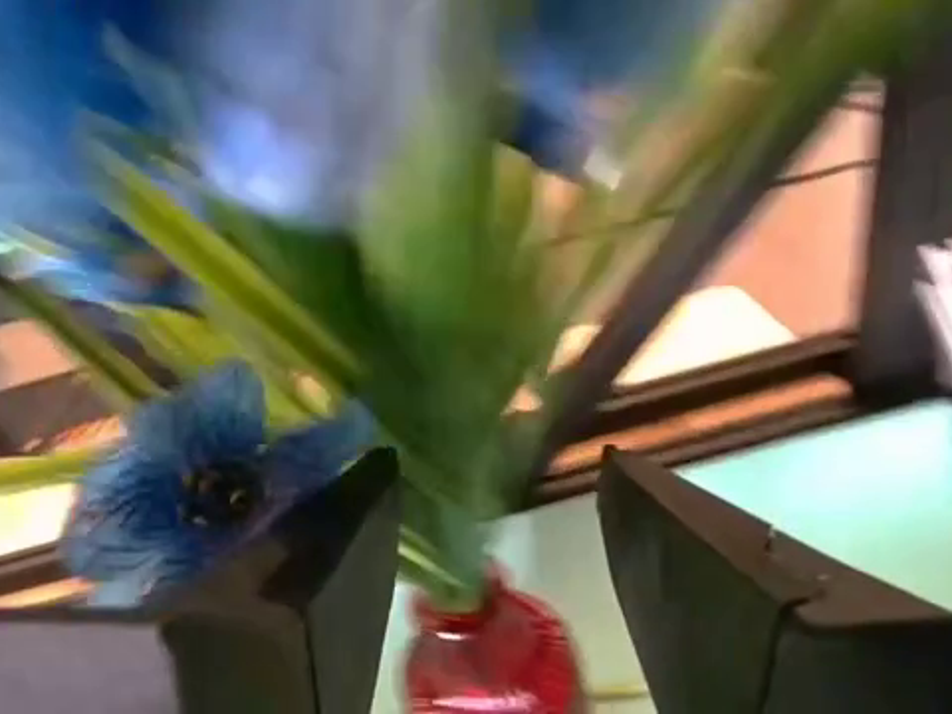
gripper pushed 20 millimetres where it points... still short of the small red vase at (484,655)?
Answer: Yes.
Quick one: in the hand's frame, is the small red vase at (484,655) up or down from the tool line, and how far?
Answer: 83 millimetres down.
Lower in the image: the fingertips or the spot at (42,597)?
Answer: The spot at (42,597).
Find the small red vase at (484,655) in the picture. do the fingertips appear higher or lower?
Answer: Higher.
